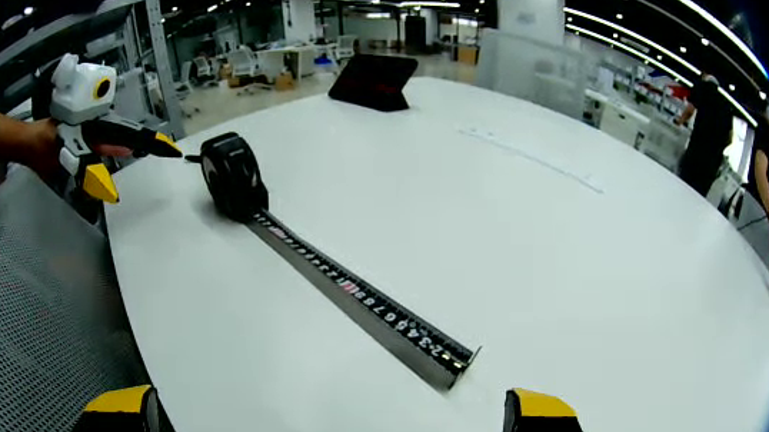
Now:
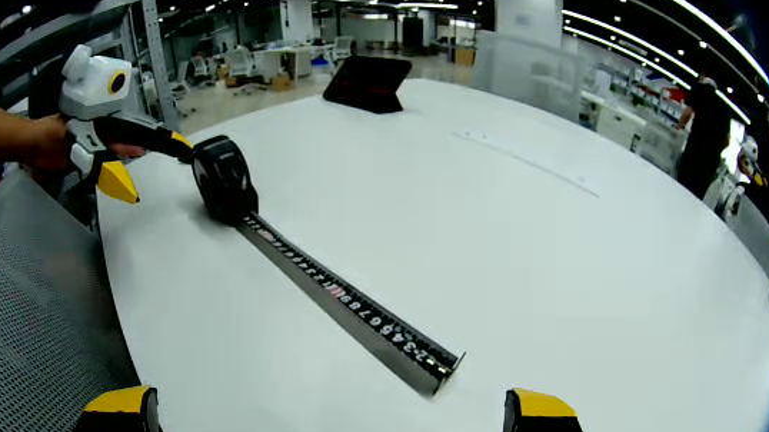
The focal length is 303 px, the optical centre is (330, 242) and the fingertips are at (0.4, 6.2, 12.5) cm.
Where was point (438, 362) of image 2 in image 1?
[453, 357]
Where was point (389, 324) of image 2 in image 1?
[404, 319]
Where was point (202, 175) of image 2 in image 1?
[211, 172]
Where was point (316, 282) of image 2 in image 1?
[329, 278]
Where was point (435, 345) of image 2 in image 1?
[450, 340]
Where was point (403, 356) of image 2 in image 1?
[419, 352]
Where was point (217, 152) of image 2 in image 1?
[227, 149]
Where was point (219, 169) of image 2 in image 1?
[229, 166]
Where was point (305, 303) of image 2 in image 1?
[317, 300]
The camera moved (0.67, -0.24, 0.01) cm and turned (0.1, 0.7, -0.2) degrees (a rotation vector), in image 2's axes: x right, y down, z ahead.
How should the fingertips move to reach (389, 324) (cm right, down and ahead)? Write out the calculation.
Match in image 1: (404, 319)
Lens distortion: small
Without the rotation = (404, 319) rotated by (-0.1, -0.7, 0.2) degrees = (400, 320)
Disparity in x = 400 - 389 = 11 px
Pixels from centre = 400 - 330 = 70 px
Depth = (focal length · move right - pixels from centre · move ahead) / disparity = (303 · 0.67 - 70 · 0.01) / 11 = (203.01 - 0.7) / 11 = 202.31 / 11 = 18.4 cm
Right of the camera ≈ 3.7 cm
Down from the camera ≈ 5.1 cm
From the fingertips = (right, down, depth) - fingertips = (3.7, 5.1, 18.4) - (0.4, 6.2, 12.5) = (3.3, -1.1, 5.9) cm
Between the fingers? no
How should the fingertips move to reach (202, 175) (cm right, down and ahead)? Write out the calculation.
Match in image 1: (211, 172)
Lens distortion: small
Without the rotation = (211, 172) rotated by (-0.1, -0.7, 0.2) degrees = (207, 172)
Disparity in x = 207 - 202 = 5 px, too small to triangulate
Depth by eye ≈ 30.0 cm
Right of the camera ≈ -13.8 cm
Down from the camera ≈ -7.2 cm
From the fingertips = (right, down, depth) - fingertips = (-13.8, -7.2, 30.0) - (0.4, 6.2, 12.5) = (-14.2, -13.4, 17.5) cm
Between the fingers? no
